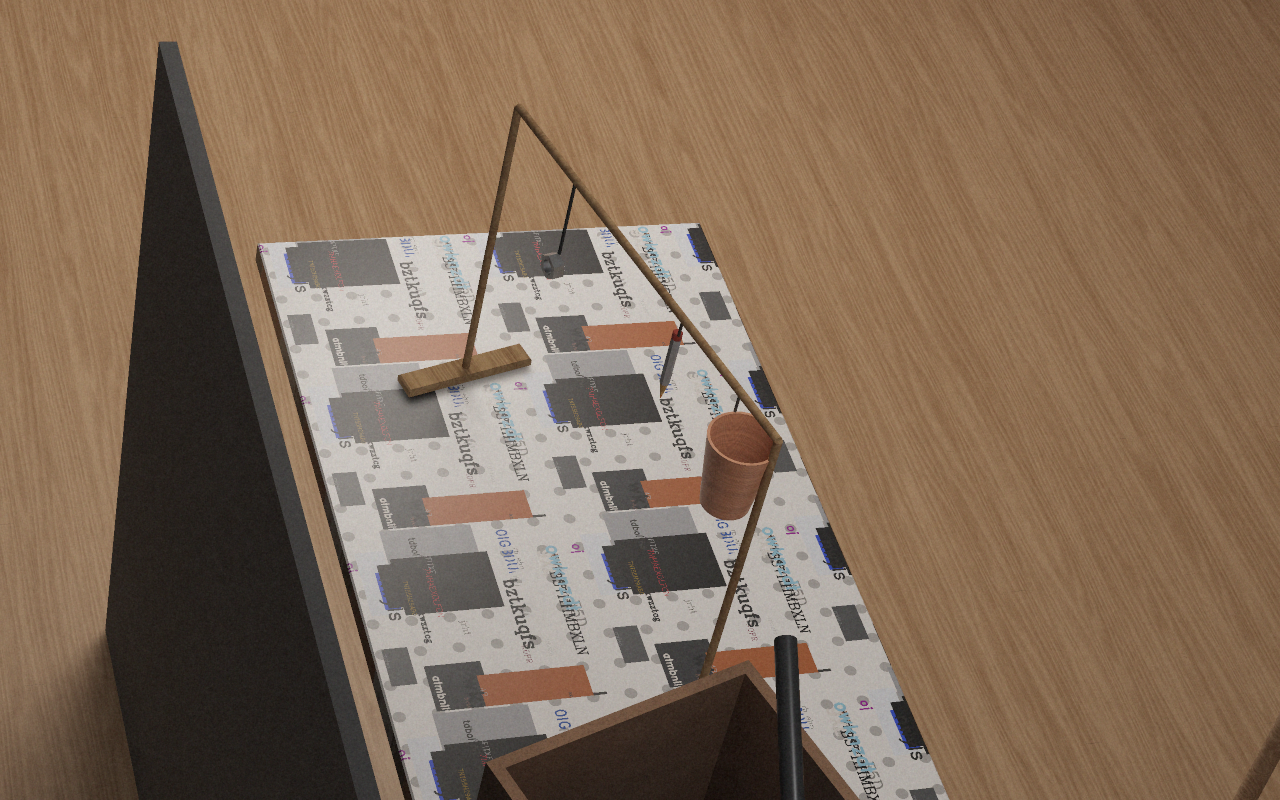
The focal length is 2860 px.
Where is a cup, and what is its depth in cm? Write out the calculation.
Location: (733, 464)
Endpoints: (729, 520), (742, 412)
Size in pixels = sqrt((742 - 729)^2 + (520 - 412)^2) = 109 px
Actual size: about 10.7 cm
Depth = focal length * actual size / size in pixels = 2860 * 10.7 / 109 = 280.8 cm
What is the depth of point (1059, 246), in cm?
481.0
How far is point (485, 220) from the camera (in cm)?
457.8
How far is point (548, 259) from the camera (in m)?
3.02
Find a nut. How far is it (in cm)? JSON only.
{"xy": [552, 265], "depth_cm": 302.0}
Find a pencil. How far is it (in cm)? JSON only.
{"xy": [670, 361], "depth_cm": 287.7}
